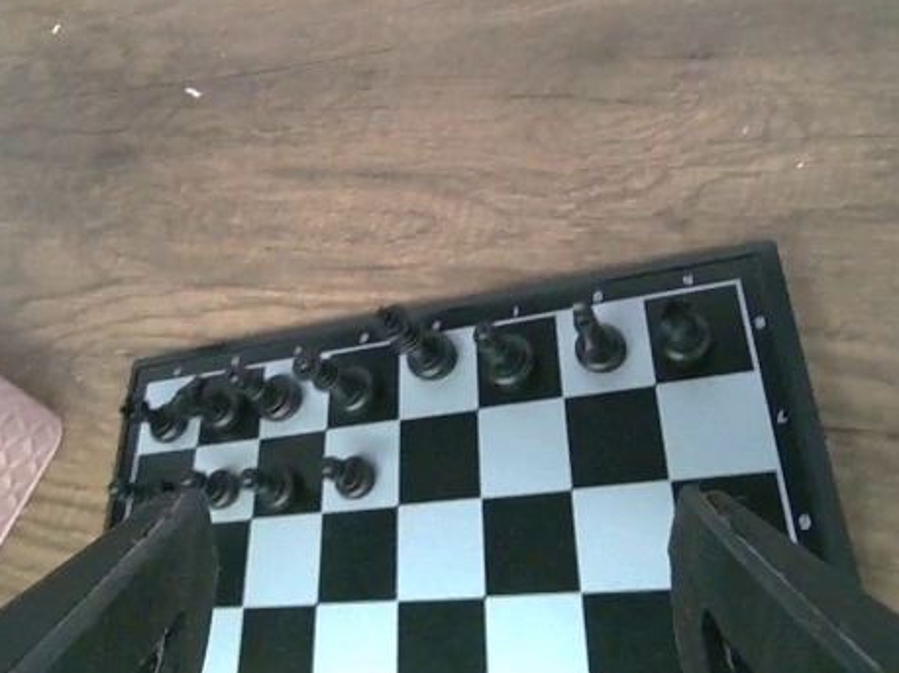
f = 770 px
alignment move for the board seen at column 485, row 595? [millimetres] A rough figure will do. Say it as you would aloud. Answer: Sixteen millimetres to the right / one hundred thirty-two millimetres down.
side-to-side offset of the black pawn seen at column 599, row 342 from fingertips
[millimetres] A rough figure will do. Say it as you would aloud. Answer: Fifty-three millimetres to the right.
With 180 millimetres more along my pointing direction, would I still be short of the board seen at column 485, row 595? Answer: No.
How far does the hand need to go straight ahead to be even with the black pawn seen at column 599, row 342? [millimetres] A rough figure will do. Say it as you would aloud. Answer: One hundred forty-seven millimetres.
